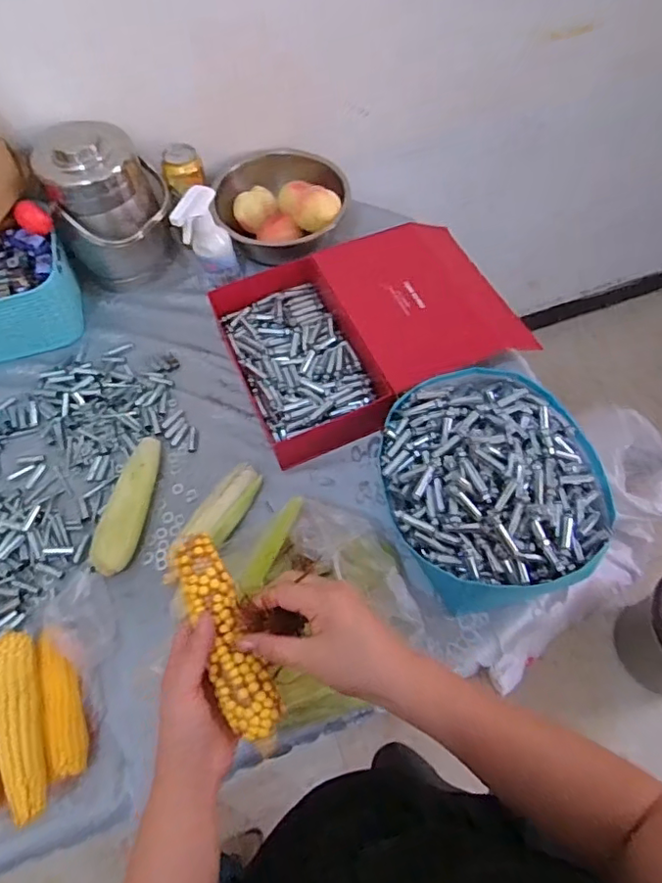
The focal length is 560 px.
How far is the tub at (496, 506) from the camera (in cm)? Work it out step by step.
Edges: (457, 370), (532, 598)
Actual span ≈ 30.8 cm
Span in pixels = √((532 - 457)² + (598 - 370)²) = 240 px
Depth = focal length × actual span / span in pixels = 560 × 30.8 / 240 = 71.9 cm
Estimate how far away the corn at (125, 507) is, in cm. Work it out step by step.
Edges: (158, 439), (101, 575)
Actual span ≈ 19.9 cm
Span in pixels = √((158 - 101)² + (575 - 439)²) = 147 px
Depth = focal length × actual span / span in pixels = 560 × 19.9 / 147 = 75.8 cm
